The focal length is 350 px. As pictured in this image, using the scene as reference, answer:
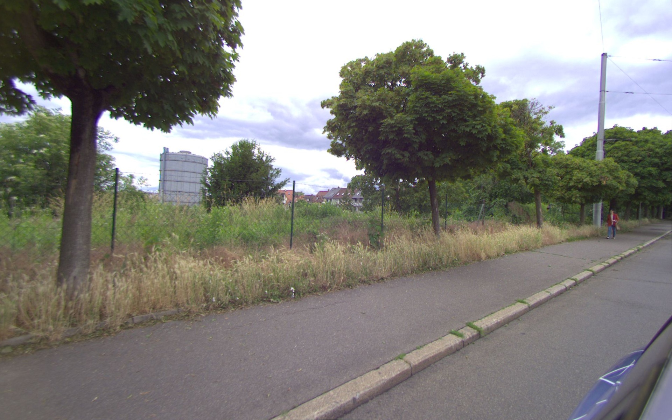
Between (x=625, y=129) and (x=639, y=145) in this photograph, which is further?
(x=625, y=129)

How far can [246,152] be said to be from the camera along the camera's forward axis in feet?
45.4

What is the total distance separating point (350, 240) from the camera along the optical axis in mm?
7639

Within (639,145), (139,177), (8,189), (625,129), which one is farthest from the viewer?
(625,129)

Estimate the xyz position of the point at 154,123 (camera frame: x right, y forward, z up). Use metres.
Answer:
(-1.87, 3.69, 0.84)

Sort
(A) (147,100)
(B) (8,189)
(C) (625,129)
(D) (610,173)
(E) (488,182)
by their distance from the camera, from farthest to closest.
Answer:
1. (E) (488,182)
2. (C) (625,129)
3. (D) (610,173)
4. (B) (8,189)
5. (A) (147,100)

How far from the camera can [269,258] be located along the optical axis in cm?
619

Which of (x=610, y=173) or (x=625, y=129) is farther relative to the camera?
(x=625, y=129)

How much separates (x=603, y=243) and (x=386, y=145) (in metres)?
12.6

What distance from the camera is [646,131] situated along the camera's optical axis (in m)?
23.6

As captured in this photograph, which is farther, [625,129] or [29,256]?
[625,129]

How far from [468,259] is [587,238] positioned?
37.5 ft

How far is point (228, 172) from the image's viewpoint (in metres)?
13.5

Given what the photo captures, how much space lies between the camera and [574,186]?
17.4m

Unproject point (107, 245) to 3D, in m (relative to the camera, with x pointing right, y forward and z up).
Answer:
(-3.16, 4.89, -0.53)

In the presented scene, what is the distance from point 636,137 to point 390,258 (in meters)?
25.5

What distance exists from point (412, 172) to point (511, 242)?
480 centimetres

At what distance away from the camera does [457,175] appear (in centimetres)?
982

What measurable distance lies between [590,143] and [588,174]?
11.0m

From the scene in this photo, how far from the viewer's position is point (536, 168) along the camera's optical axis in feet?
46.4

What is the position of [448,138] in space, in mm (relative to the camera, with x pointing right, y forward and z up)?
(2550, 7590, 1418)

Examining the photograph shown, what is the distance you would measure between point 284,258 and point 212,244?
1.24 meters

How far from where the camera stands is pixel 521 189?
31.6 meters
